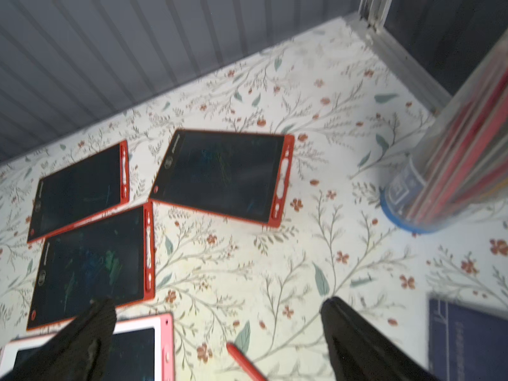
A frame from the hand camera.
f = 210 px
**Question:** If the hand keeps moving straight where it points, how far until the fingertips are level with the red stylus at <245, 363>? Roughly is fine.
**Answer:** about 0.07 metres

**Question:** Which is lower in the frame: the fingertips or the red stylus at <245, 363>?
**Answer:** the red stylus at <245, 363>

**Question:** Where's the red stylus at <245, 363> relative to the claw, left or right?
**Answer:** right

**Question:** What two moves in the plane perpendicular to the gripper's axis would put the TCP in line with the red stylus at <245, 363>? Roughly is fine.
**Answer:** right by 0.02 metres; down by 0.18 metres

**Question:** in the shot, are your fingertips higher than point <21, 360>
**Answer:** yes

